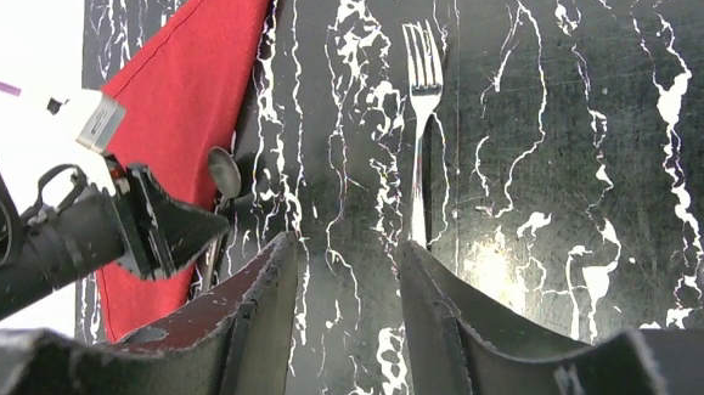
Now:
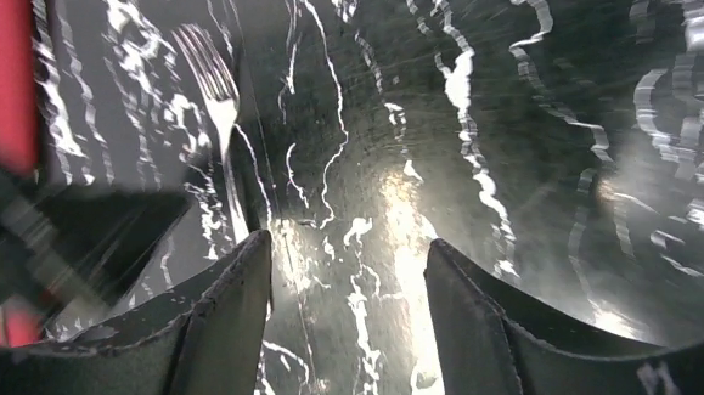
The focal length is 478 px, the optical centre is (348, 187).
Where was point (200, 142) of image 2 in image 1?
[394, 124]
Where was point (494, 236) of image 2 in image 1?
[683, 250]
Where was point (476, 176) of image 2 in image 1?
[674, 189]
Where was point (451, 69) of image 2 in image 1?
[667, 87]
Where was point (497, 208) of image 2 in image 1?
[691, 223]
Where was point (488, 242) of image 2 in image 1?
[675, 255]
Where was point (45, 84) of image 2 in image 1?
[264, 61]
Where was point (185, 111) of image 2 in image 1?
[387, 95]
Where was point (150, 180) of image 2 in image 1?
[337, 152]
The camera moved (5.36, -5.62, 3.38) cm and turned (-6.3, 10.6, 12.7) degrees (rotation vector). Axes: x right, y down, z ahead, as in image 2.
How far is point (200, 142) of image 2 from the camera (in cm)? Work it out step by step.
In image 1: (394, 124)
Lens distortion: small
Without the rotation = (394, 124) rotated by (6.3, -10.6, -12.7) degrees = (285, 71)
Parallax in x = 285 - 200 = 85 px
Pixels from centre = 285 - 348 = -63 px
Depth = (focal length · move right - pixels from centre · move ahead) / parallax = (478 · 5.36 - (-63) · 3.38) / 85 = (2562.08 - (-212.94)) / 85 = 2775.02 / 85 = 32.6 cm
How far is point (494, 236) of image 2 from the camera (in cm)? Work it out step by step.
In image 1: (683, 250)
Lens distortion: small
Without the rotation = (683, 250) rotated by (6.3, -10.6, -12.7) degrees = (565, 135)
Parallax in y = 135 - 236 = -101 px
Pixels from centre = 135 - 187 = -52 px
Depth = (focal length · move down - pixels from centre · move ahead) / parallax = (478 · (-5.62) - (-52) · 3.38) / (-101) = (-2686.36 - (-175.76)) / (-101) = -2510.6 / (-101) = 24.9 cm
